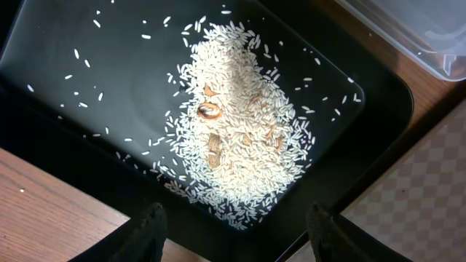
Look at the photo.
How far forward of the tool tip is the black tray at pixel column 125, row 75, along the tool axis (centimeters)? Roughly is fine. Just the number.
11
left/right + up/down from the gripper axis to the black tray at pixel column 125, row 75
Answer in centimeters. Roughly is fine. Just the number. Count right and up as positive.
-8, 3
